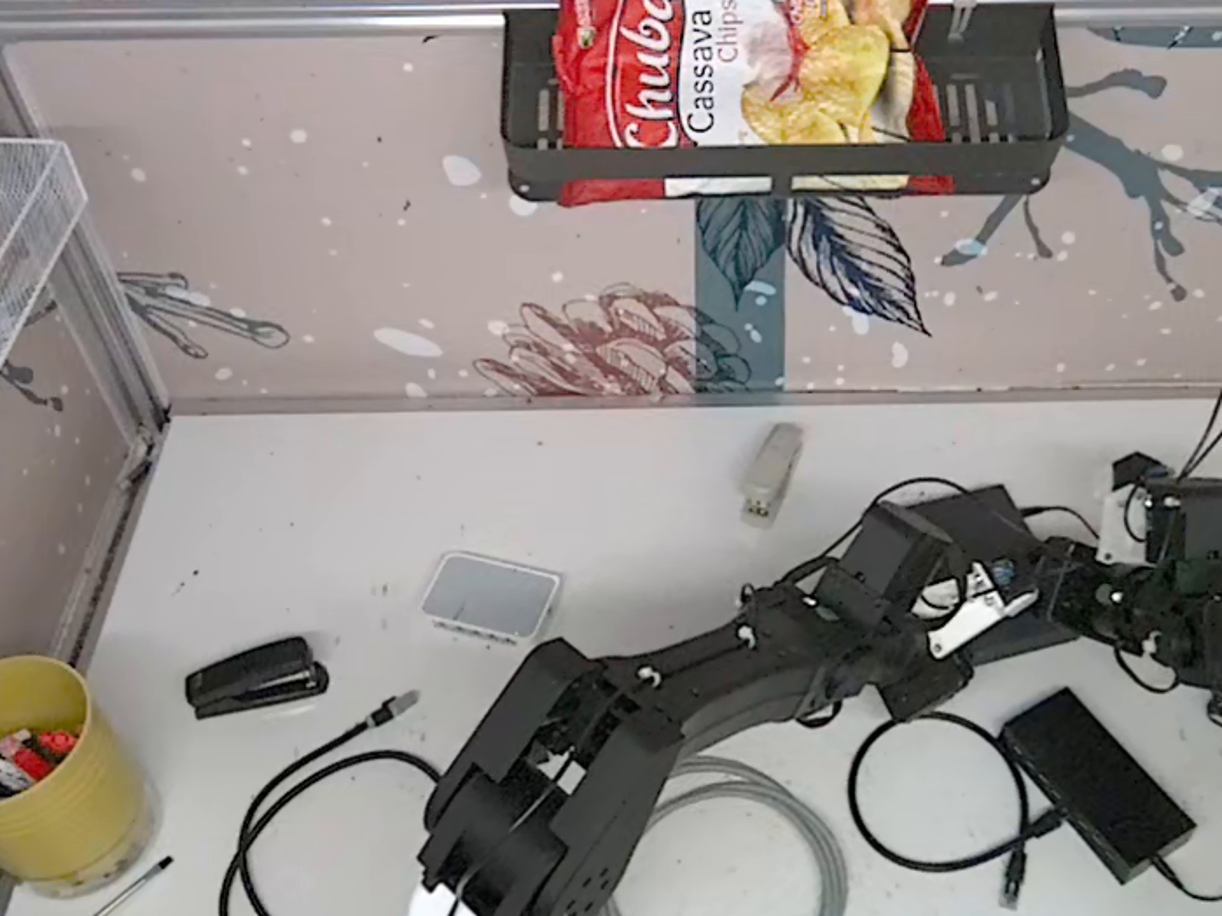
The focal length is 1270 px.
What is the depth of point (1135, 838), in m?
0.913
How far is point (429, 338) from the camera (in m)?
1.225
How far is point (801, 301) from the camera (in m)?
1.198
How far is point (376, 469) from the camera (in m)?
1.195
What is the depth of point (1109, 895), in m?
0.916
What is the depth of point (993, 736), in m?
0.994
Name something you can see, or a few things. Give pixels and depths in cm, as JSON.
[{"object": "grey USB adapter", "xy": [775, 455], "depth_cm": 114.7}]
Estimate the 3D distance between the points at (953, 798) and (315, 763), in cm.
49.0
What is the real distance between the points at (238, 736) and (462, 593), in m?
0.208
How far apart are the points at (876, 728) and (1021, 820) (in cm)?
12.9
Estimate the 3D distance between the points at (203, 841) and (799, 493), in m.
0.561
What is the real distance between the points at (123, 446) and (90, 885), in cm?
50.0
